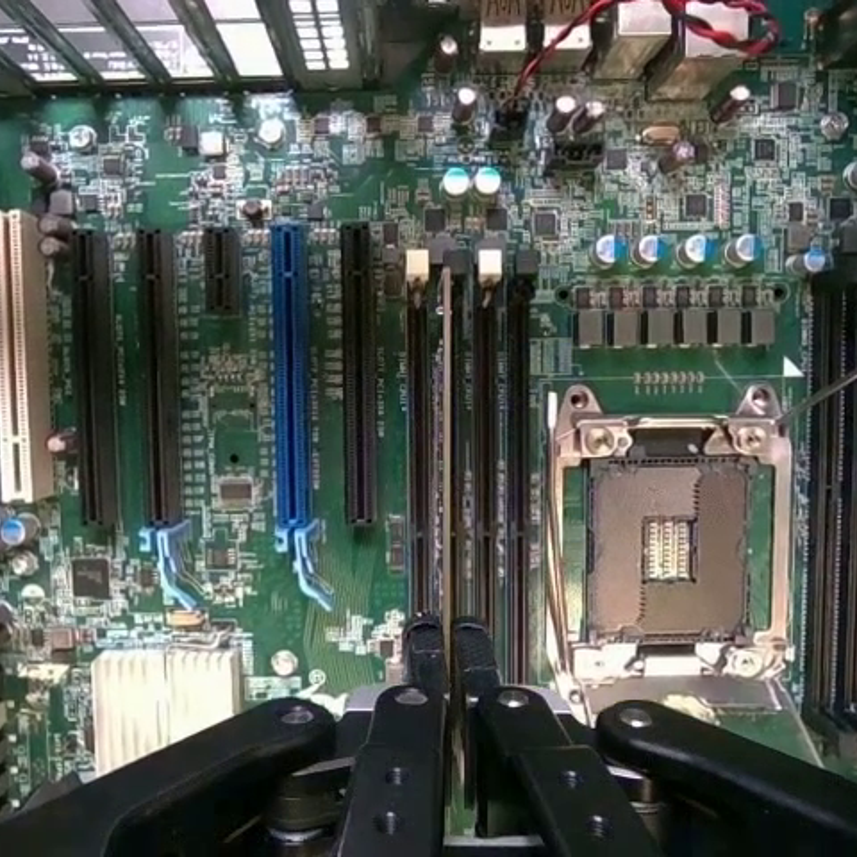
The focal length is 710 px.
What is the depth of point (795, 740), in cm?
21.9
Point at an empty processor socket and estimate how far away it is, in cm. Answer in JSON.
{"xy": [673, 547], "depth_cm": 21.8}
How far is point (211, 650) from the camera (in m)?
0.220
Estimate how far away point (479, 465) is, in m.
0.216
